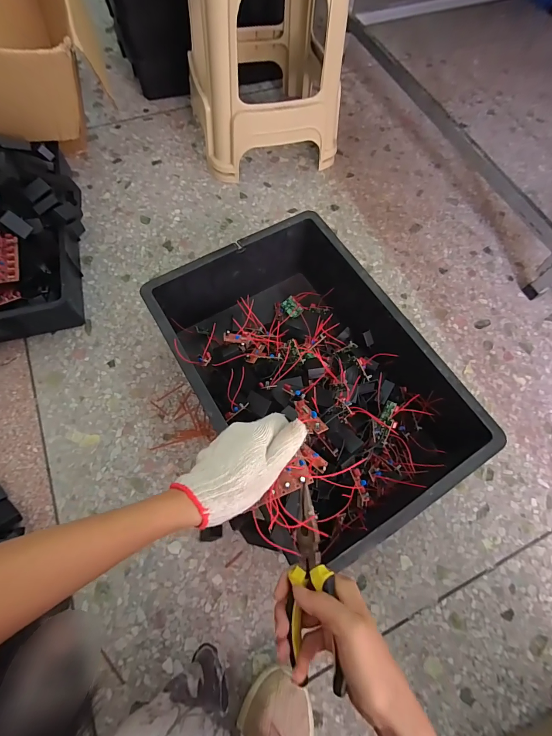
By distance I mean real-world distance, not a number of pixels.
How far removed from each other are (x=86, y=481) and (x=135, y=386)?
19.0 centimetres

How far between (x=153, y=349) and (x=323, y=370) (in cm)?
37.7

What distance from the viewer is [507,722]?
489 mm

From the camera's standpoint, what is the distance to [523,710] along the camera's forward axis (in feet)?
1.624

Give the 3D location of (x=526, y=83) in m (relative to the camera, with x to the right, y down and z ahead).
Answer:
(0.891, -1.008, 1.165)

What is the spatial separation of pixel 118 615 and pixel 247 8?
1.516m

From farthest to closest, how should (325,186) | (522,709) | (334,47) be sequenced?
(325,186)
(334,47)
(522,709)

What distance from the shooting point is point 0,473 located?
1.924ft

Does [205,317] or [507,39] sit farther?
[507,39]

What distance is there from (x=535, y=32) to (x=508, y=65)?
288 millimetres

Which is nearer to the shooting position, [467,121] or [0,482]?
[0,482]

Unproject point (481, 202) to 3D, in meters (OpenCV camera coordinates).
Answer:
(0.573, -0.462, 0.917)

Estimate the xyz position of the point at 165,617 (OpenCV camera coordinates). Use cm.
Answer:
(-17.3, 39.3, 51.7)

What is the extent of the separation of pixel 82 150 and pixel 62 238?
454 millimetres

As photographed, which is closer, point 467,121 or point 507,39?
point 467,121

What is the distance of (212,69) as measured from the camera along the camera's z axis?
71.5 cm

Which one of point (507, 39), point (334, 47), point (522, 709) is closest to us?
point (522, 709)

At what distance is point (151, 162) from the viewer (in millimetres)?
923

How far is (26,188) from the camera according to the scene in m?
0.652

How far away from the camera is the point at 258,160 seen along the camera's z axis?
37.19 inches

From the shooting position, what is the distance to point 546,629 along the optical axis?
0.533 m

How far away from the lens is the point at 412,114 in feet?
3.482

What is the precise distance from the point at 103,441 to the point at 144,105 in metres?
1.039
